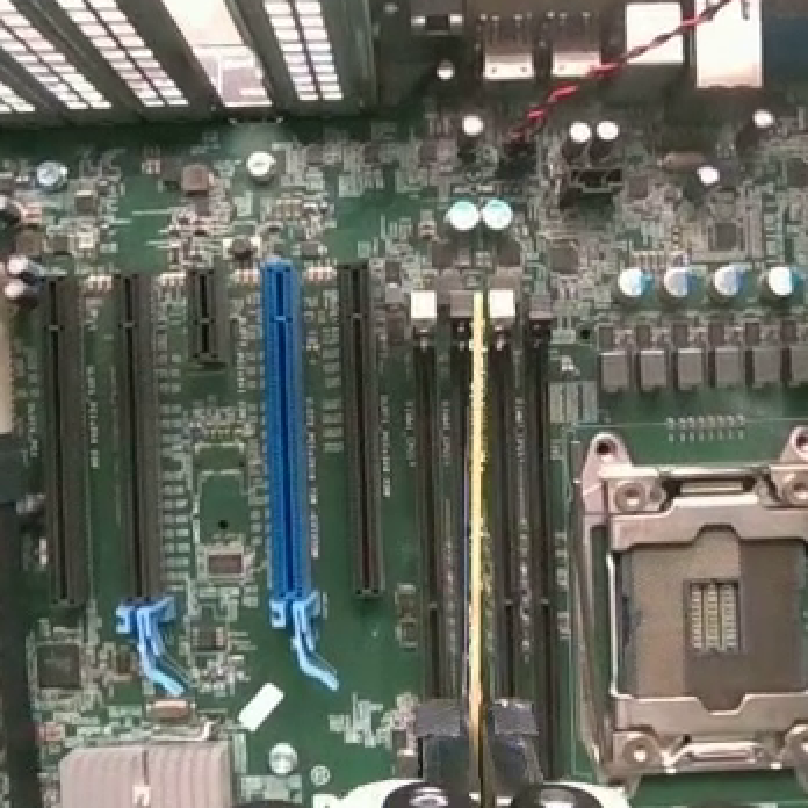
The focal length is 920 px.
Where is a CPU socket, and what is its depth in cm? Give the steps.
Location: (713, 590)
Endpoints: (708, 468), (719, 770)
Size in the image = √((719 - 708)² + (770 - 468)²) = 302 px
Real size ≈ 8.3 cm
Distance = focal length · real size / size in the image = 920 · 8.3 / 302 = 25.3 cm
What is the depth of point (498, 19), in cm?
24.0
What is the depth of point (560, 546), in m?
0.26
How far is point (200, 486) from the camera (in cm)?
25.5
